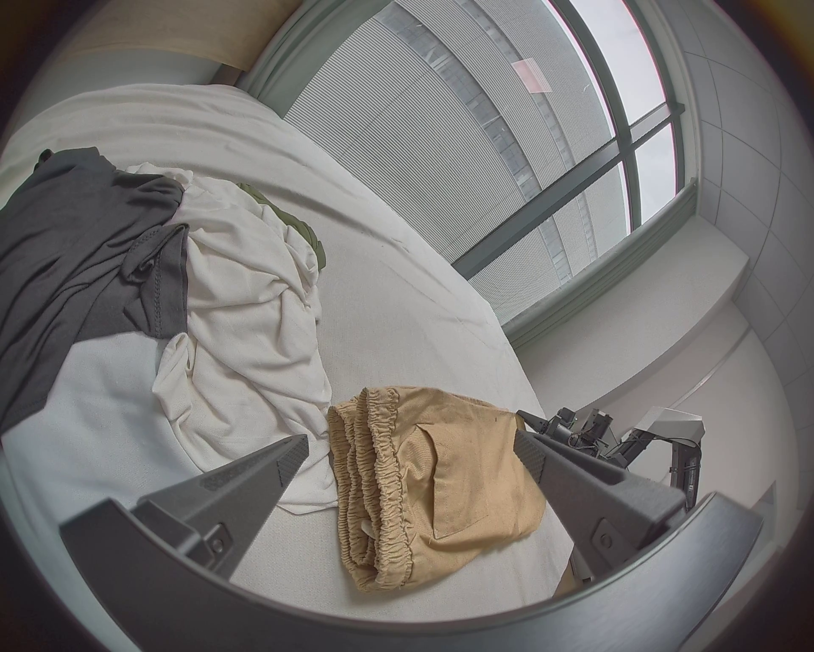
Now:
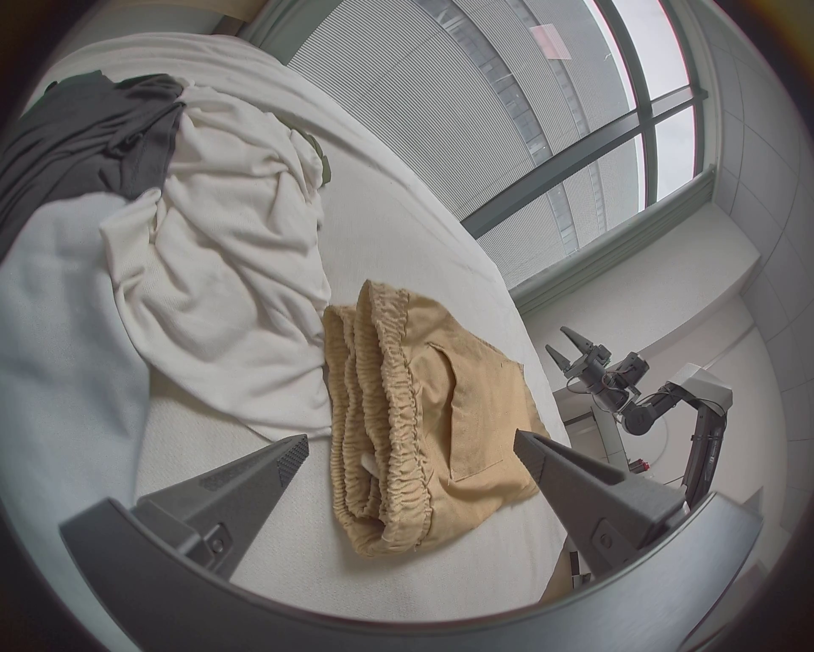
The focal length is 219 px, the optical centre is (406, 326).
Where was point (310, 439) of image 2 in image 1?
[322, 510]
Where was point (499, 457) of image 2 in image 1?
[485, 512]
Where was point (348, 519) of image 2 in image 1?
[352, 566]
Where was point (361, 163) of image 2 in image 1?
[354, 231]
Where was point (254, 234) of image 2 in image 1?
[268, 363]
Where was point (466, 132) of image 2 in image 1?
[453, 179]
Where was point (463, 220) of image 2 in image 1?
[456, 261]
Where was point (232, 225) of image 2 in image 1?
[251, 358]
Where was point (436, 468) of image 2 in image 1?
[419, 530]
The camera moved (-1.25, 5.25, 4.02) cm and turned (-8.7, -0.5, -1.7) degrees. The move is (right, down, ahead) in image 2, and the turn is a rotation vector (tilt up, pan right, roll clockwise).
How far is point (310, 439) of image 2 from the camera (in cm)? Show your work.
In image 1: (322, 510)
Lens distortion: too large to triangulate
Depth ≈ 11.1 cm
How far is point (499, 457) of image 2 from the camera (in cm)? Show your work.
In image 1: (485, 512)
Lens distortion: too large to triangulate
Depth ≈ 19.3 cm
